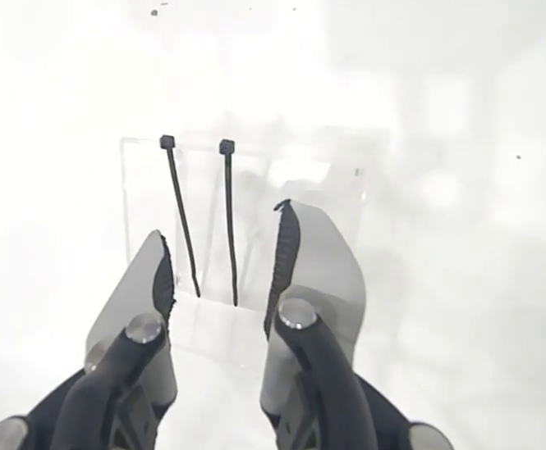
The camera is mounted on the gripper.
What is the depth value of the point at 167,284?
10.8 centimeters

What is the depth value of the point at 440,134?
15.2 centimeters

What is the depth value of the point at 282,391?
8.4 centimeters

